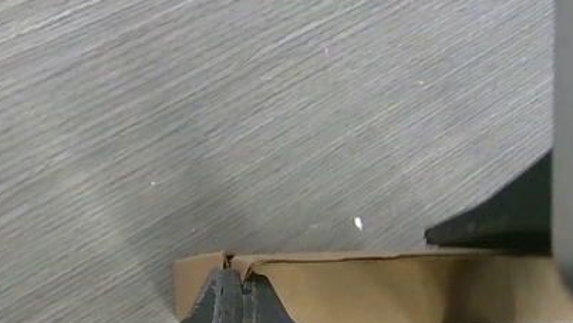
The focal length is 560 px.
required lateral move for the brown paper box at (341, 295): right
